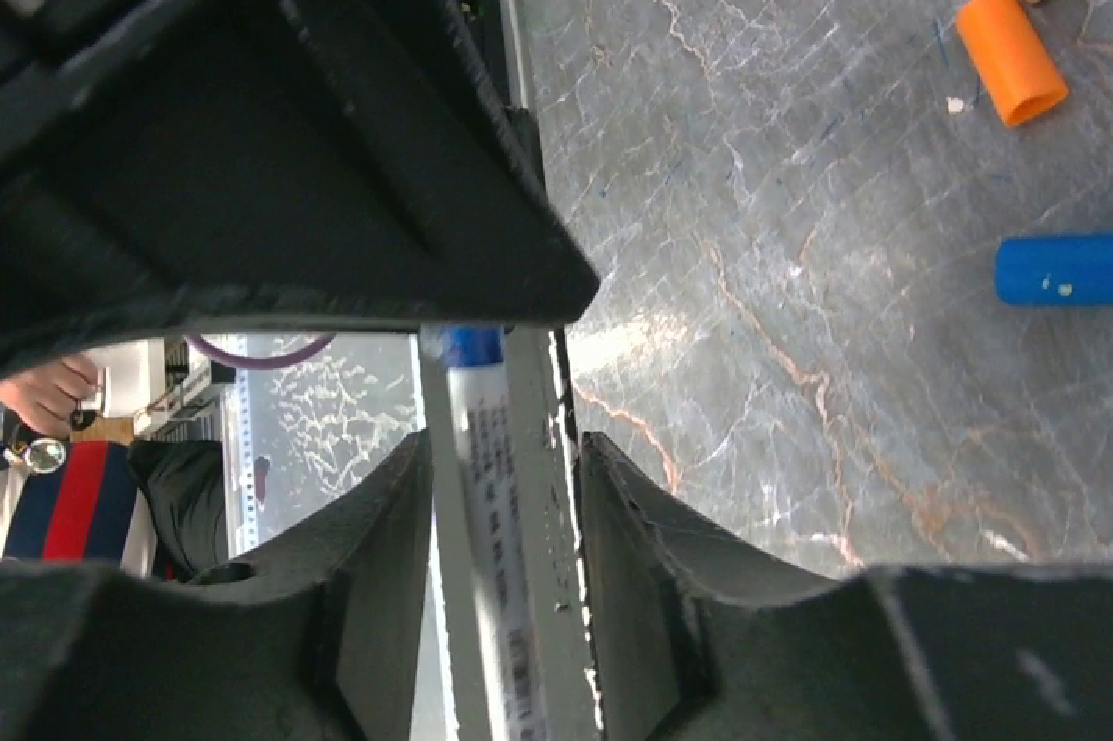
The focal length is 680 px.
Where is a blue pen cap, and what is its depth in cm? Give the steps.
Position in the image: (1095, 269)
Edges: (1086, 235), (1088, 305)
Span in pixels = √((1088 - 1086)² + (305 - 235)²) = 70 px
Actual span ≈ 1.5 cm
Distance = focal length · actual span / span in pixels = 680 · 1.5 / 70 = 14.6 cm
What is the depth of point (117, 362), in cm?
88.2
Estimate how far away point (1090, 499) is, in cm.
15.0
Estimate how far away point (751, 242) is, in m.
0.219
